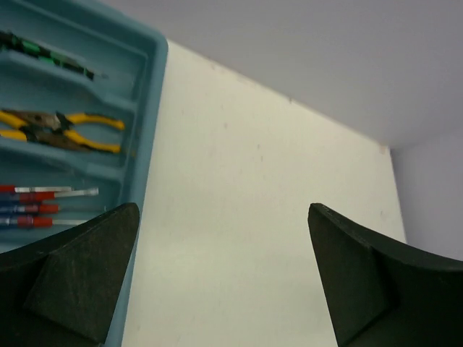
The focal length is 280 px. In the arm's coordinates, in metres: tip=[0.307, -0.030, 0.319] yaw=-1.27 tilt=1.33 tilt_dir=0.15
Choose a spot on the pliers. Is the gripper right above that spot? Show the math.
Pliers: at (30, 123)
Going straight down, the gripper lands at: (117, 265)
Gap right in the picture ≈ -0.150 m
Gap up in the picture ≈ 0.185 m
Picture right, in the arm's axes = (cos(yaw), sin(yaw)) = (cos(-1.27), sin(-1.27)) = (0.296, -0.955)
Picture up, in the arm's axes = (-sin(yaw), cos(yaw)) = (0.955, 0.296)
Move = gap right × picture right + gap up × picture up = -0.150 × (0.296, -0.955) + 0.185 × (0.955, 0.296) = (0.132, 0.198) m
Goal = tip + move = (0.307, -0.030) + (0.132, 0.198) = (0.439, 0.168) m
Length of the move = √(0.132² + 0.198²) = 0.238 m
Lined up (within 0.02 m)? 0.238 ≥ 0.02, so no
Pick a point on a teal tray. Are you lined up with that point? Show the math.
Teal tray: at (110, 43)
Going straight down, the gripper lands at: (117, 265)
Gap right in the picture ≈ -0.073 m
Gap up in the picture ≈ 0.348 m
Picture right, in the arm's axes = (cos(yaw), sin(yaw)) = (cos(-1.27), sin(-1.27)) = (0.296, -0.955)
Picture up, in the arm's axes = (-sin(yaw), cos(yaw)) = (0.955, 0.296)
Move = gap right × picture right + gap up × picture up = -0.073 × (0.296, -0.955) + 0.348 × (0.955, 0.296) = (0.311, 0.173) m
Goal = tip + move = (0.307, -0.030) + (0.311, 0.173) = (0.618, 0.143) m
Length of the move = √(0.311² + 0.173²) = 0.356 m
Lined up (within 0.02 m)? 0.356 ≥ 0.02, so no
